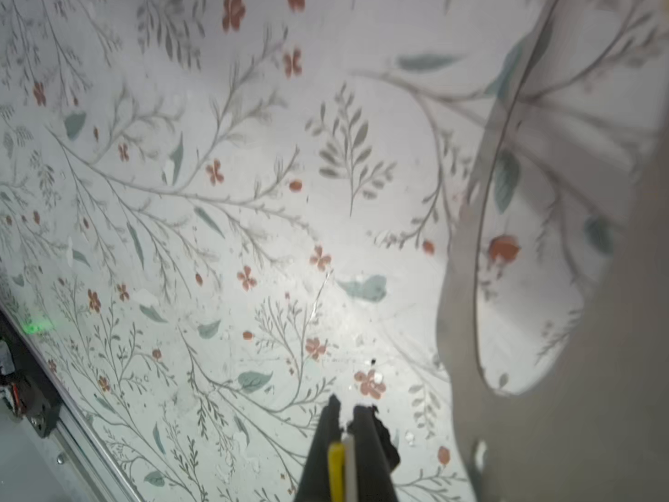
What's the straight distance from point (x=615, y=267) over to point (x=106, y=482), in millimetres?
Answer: About 459 millimetres
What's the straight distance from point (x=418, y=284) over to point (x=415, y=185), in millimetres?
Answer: About 43 millimetres
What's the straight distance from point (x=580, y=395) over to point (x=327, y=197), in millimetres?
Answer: About 136 millimetres
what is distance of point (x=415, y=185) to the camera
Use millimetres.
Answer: About 137 millimetres
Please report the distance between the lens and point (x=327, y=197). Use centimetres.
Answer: About 15.7 centimetres
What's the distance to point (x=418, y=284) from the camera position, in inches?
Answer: About 5.7 inches
